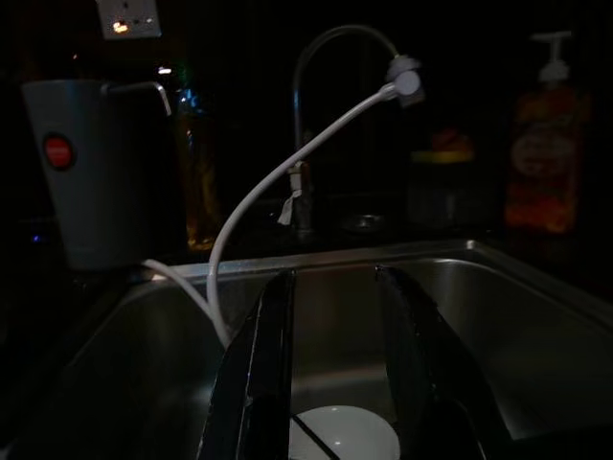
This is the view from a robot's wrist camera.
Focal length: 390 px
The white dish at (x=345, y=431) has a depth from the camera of 41.6 centimetres.
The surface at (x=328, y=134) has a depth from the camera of 45.0 centimetres.
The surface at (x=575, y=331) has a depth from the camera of 36.2 centimetres.
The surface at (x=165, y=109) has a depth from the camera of 40.8 centimetres.
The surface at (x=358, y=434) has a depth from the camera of 41.1 centimetres.
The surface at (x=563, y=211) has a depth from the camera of 49.4 centimetres.
